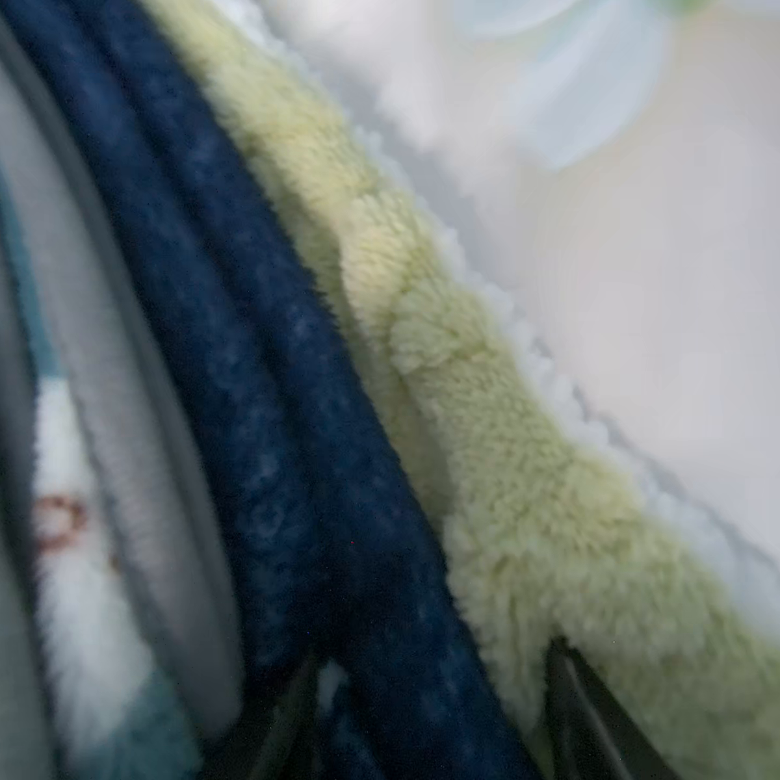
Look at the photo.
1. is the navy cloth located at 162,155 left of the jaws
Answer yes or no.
yes
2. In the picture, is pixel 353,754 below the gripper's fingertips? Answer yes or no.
yes
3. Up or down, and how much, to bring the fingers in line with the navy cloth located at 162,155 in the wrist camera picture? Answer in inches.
up: 3.5 in
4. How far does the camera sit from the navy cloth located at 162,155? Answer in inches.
3.9 in
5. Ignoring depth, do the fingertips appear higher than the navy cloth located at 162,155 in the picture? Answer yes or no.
no
